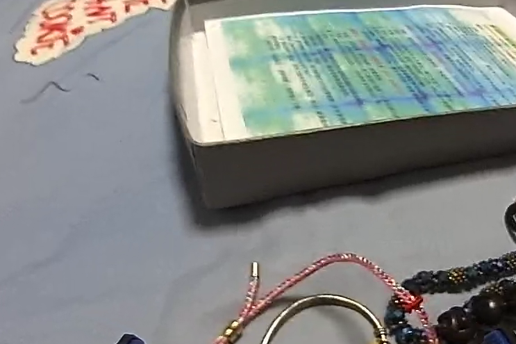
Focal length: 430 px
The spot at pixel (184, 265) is 0.0 centimetres above the bed.
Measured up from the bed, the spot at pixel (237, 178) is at 1.8 centimetres.
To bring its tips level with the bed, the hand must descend 1.9 centimetres.
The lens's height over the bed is 14.3 centimetres.
